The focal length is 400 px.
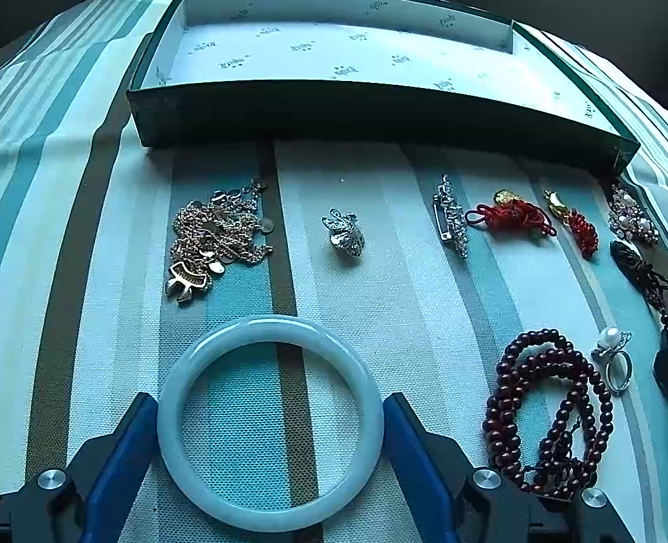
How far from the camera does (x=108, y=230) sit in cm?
15.0

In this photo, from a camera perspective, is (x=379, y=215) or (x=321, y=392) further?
(x=379, y=215)

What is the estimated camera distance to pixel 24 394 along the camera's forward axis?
4.08 inches

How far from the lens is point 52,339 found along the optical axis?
0.118m

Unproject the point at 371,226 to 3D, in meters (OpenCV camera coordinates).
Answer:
(0.016, -0.019, 0.169)

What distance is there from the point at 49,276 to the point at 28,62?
27.9cm

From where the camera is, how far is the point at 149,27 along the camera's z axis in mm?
331

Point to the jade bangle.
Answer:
(270, 423)

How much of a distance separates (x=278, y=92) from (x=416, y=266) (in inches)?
3.91

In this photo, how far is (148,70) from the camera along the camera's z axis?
183 millimetres

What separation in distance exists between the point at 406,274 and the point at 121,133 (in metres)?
0.167

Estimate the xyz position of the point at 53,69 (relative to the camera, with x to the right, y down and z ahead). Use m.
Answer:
(-0.221, -0.176, 0.235)

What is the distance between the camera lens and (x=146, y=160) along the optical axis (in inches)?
6.94

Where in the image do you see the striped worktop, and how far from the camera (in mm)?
(79, 272), 136 mm

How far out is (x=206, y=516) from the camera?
0.096 meters

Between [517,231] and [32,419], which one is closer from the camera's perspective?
[32,419]

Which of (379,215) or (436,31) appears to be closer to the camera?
(379,215)

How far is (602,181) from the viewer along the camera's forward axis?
23.2 centimetres

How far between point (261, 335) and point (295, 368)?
0.016 meters
